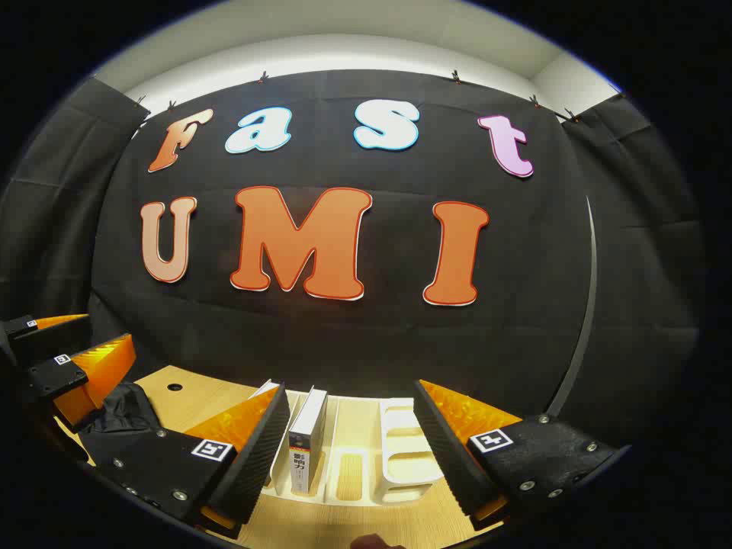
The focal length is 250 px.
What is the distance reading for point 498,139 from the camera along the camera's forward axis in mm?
538

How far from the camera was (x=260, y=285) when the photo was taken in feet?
1.986

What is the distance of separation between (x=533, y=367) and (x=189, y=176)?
133.8 cm

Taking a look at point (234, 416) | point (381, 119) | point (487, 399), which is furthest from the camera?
point (487, 399)

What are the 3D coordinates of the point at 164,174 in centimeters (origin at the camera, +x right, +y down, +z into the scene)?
(-67.1, -40.0, 56.0)

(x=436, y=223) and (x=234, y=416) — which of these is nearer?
(x=234, y=416)

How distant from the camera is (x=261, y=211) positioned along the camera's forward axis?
0.572m

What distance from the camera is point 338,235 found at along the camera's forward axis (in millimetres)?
576

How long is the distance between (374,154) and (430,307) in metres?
0.464

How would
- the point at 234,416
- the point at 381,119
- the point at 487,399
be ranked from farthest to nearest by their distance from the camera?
the point at 487,399 → the point at 381,119 → the point at 234,416

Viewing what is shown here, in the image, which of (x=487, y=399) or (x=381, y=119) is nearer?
(x=381, y=119)

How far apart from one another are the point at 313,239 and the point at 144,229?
2.088 feet

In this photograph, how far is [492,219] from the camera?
576mm

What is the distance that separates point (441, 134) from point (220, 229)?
0.675 m

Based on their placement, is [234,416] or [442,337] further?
[442,337]

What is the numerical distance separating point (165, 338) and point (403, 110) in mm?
1164

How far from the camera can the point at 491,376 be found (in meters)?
0.658

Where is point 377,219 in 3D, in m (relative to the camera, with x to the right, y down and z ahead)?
(0.028, -0.149, 0.575)

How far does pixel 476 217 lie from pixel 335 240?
0.364 metres

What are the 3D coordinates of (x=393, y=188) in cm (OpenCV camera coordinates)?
(7.1, -23.6, 56.6)

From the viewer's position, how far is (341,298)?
1.996ft

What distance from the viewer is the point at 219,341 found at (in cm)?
64.9

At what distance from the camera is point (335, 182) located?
56.6cm
